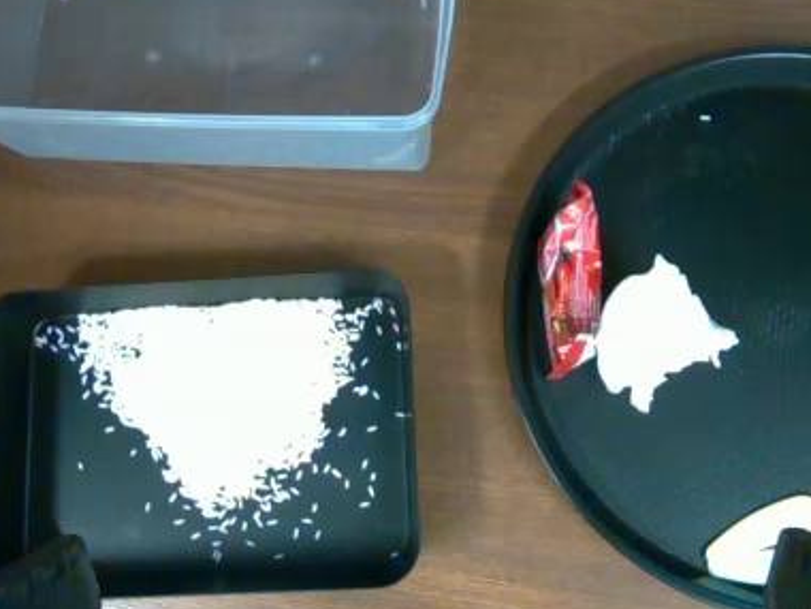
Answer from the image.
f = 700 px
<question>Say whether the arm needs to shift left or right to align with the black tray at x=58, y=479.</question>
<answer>Left, no doubt.</answer>
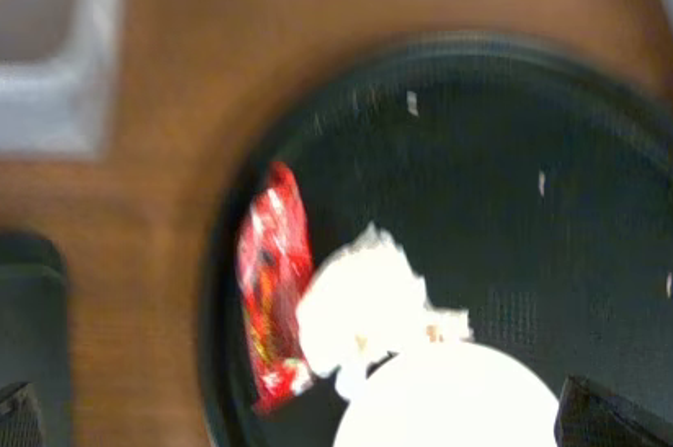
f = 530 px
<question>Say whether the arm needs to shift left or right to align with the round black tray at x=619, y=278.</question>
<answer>Right, no doubt.</answer>
